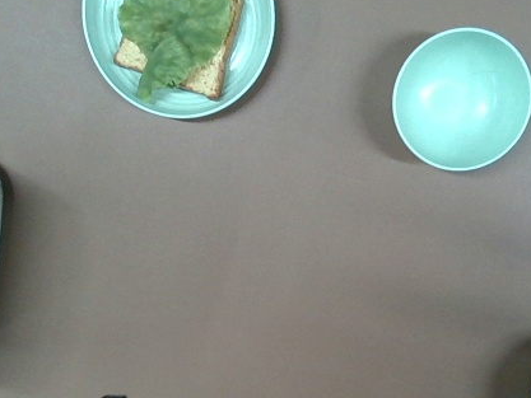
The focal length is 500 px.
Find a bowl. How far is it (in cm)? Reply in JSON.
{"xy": [464, 88], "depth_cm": 51.8}
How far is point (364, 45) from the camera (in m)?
0.522
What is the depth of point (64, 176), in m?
0.568
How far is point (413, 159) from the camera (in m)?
0.546
